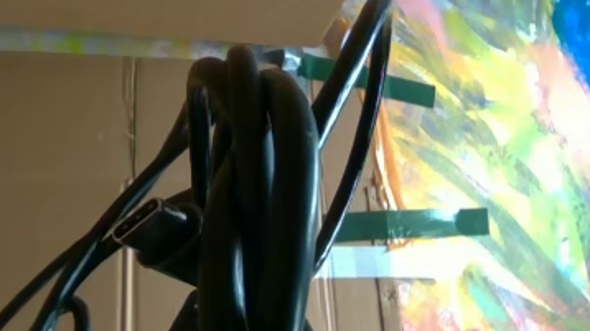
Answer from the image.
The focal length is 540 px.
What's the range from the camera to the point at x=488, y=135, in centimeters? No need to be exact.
about 104 cm

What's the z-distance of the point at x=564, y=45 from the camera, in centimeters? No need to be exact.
about 115 cm

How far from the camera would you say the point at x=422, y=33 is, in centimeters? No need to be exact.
about 106 cm

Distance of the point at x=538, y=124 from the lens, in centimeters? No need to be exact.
about 107 cm

